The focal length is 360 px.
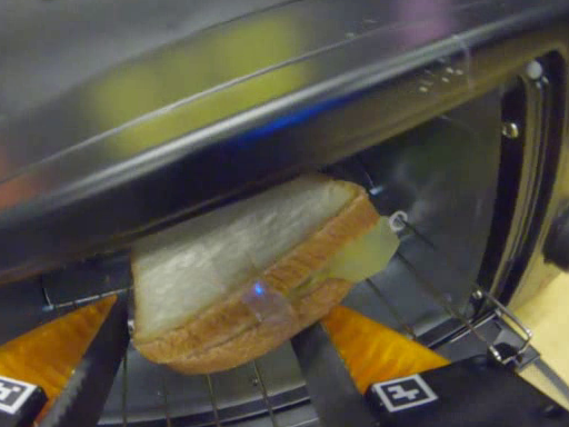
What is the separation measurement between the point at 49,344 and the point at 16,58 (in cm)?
47.1

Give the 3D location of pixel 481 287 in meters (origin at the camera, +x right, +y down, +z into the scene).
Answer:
(0.096, 0.044, 0.148)

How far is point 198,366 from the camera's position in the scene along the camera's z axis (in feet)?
0.414

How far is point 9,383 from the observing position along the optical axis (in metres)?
0.063

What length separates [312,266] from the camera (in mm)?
135

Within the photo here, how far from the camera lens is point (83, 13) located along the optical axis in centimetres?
35.1

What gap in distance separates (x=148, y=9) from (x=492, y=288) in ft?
1.672

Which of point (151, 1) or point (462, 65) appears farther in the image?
point (151, 1)

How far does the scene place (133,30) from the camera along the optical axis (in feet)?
1.270

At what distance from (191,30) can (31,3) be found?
244 millimetres

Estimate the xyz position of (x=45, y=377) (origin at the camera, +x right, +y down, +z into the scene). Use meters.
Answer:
(-0.068, 0.063, 0.080)

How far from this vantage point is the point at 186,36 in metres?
0.414

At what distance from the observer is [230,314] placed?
12.7 centimetres

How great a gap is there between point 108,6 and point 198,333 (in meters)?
0.481

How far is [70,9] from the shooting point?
13.42 inches
